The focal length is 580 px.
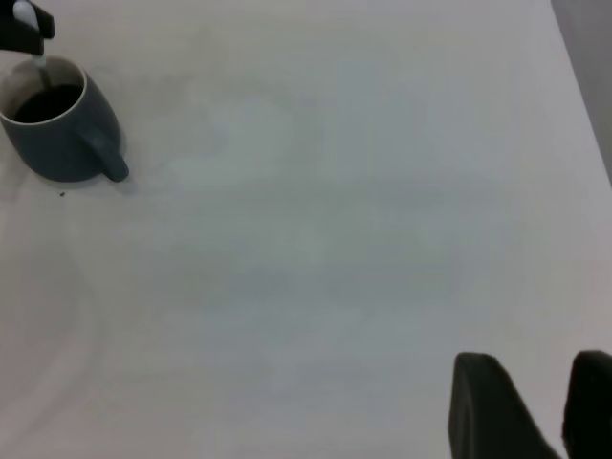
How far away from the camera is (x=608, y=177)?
0.568m

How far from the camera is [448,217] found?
54.5cm

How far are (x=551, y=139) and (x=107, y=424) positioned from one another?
487mm

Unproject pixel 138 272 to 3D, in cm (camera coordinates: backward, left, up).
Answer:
(-51.9, 14.5, -3.4)

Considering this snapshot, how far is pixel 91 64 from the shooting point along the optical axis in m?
0.633

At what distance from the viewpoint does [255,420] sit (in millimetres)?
460

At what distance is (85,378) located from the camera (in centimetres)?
47.5

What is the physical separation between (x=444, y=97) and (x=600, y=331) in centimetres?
27.5

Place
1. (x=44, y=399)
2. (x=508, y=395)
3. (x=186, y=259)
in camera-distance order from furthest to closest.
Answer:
(x=186, y=259) → (x=44, y=399) → (x=508, y=395)

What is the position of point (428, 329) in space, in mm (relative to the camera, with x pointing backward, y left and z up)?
(-494, -109, -81)

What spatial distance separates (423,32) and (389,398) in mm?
411

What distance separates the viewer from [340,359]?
0.482 meters

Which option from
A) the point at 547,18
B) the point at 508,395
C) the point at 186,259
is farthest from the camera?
the point at 547,18

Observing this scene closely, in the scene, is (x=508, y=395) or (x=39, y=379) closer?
(x=508, y=395)

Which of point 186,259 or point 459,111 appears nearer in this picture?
point 186,259

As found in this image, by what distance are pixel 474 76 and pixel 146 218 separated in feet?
1.224

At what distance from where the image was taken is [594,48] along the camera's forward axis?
2.370ft

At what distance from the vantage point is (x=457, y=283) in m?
0.514

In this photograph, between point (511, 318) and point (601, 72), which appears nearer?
point (511, 318)

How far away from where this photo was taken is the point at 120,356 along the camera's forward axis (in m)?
0.484

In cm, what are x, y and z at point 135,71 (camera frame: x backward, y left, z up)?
(-62.9, 17.8, 17.5)

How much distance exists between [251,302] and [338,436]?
0.433ft

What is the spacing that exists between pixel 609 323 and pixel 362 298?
20.8 cm
